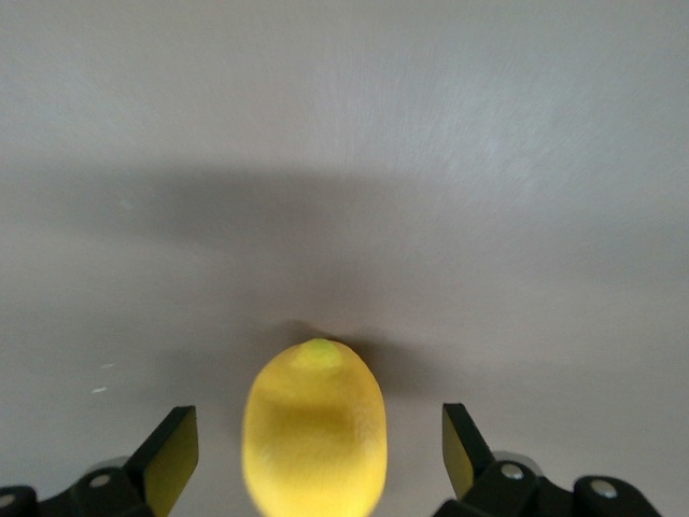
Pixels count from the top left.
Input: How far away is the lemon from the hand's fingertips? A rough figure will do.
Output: 1 centimetre
